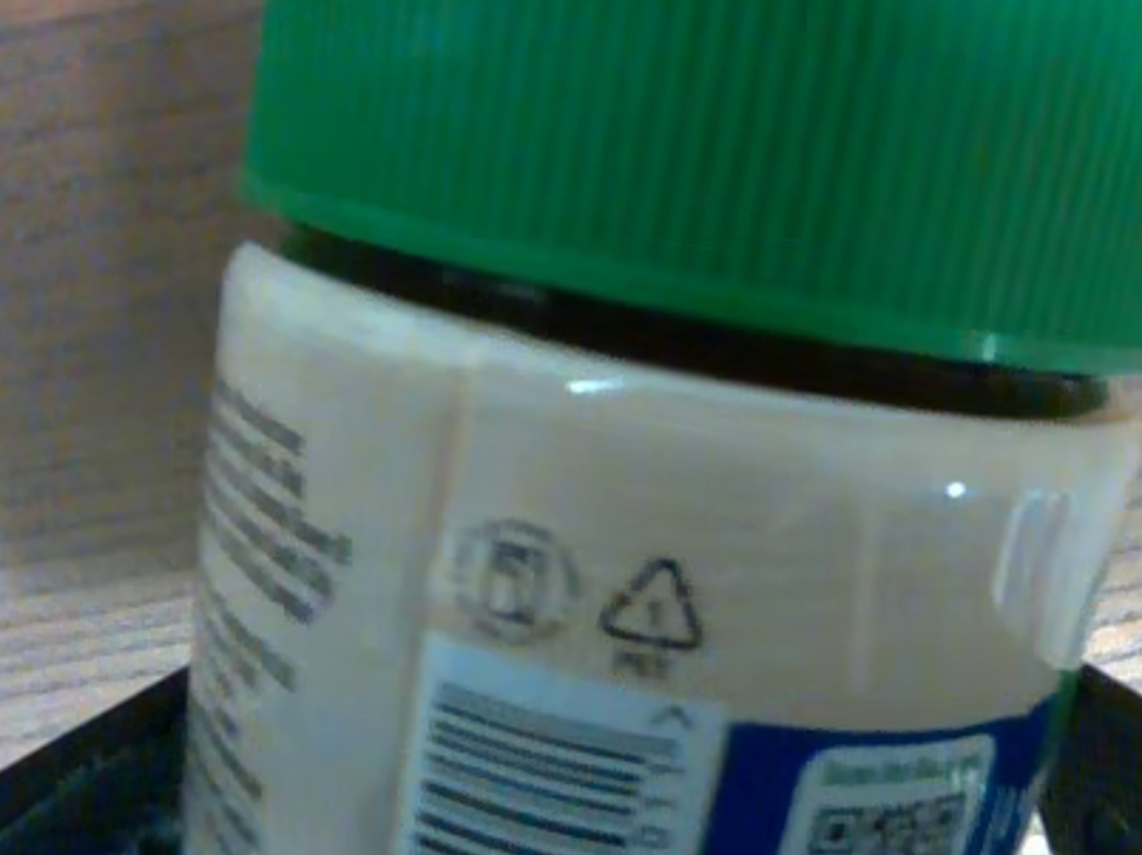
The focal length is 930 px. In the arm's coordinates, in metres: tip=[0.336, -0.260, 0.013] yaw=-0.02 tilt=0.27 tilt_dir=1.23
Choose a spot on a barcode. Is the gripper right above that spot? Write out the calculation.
Barcode: at (544, 785)
Spot straight below the gripper: (611, 623)
Offset right in the picture ≈ -0.008 m
Offset up in the picture ≈ 0.018 m, after correcting for the viewing angle (in raw pixels, the point is below the landing spot)
Picture right, in the arm's axes = (cos(yaw), sin(yaw)) = (cos(-0.02), sin(-0.02)) = (1.000, -0.020)
Picture up, in the arm's axes = (-sin(yaw), cos(yaw)) = (0.020, 1.000)
Move = offset right × picture right + offset up × picture up = -0.008 × (1.000, -0.020) + 0.018 × (0.020, 1.000) = (-0.008, 0.018) m
New position = tip + move = (0.336, -0.260) + (-0.008, 0.018) = (0.328, -0.242) m
Length of the move = √((-0.008)² + 0.018²) = 0.01970 m
Lined up (within 0.02 m)? 0.01970 < 0.02, so yes
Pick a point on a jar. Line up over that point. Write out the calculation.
Jar: at (654, 589)
Spot straight below the gripper: (611, 623)
Offset right in the picture ≈ -0.002 m
Offset up in the picture ≈ 0.030 m
Picture right, in the arm's axes = (cos(yaw), sin(yaw)) = (cos(-0.02), sin(-0.02)) = (1.000, -0.020)
Picture up, in the arm's axes = (-sin(yaw), cos(yaw)) = (0.020, 1.000)
Move = offset right × picture right + offset up × picture up = -0.002 × (1.000, -0.020) + 0.030 × (0.020, 1.000) = (-0.001, 0.030) m
New position = tip + move = (0.336, -0.260) + (-0.001, 0.030) = (0.335, -0.230) m
Length of the move = √((-0.001)² + 0.030²) = 0.030 m
Lined up before the move (within 0.02 m)? 0.030 ≥ 0.02, so no
